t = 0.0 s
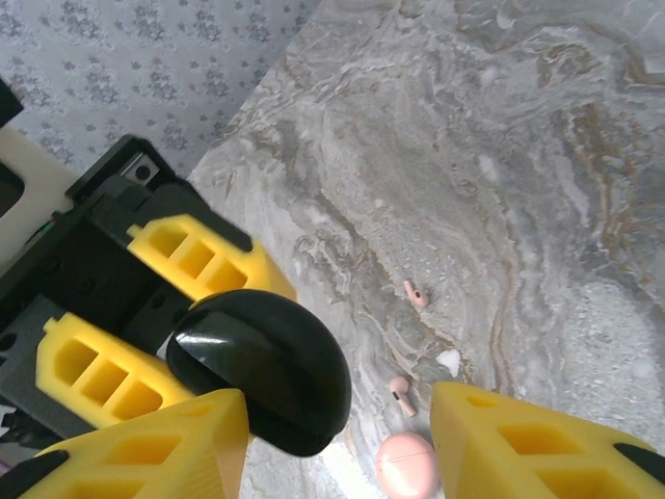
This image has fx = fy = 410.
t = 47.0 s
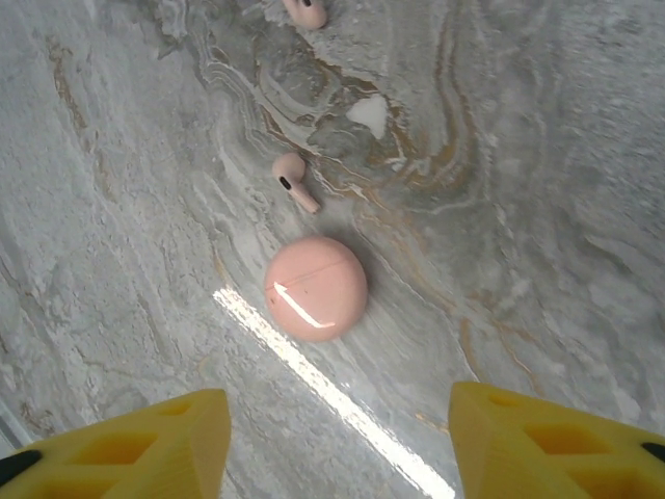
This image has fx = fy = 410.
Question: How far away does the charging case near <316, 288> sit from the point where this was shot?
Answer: Roughly 180 mm.

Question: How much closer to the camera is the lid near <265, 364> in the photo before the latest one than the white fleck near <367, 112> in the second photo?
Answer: 103 mm.

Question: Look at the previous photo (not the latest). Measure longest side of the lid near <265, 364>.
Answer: Roughly 46 mm.

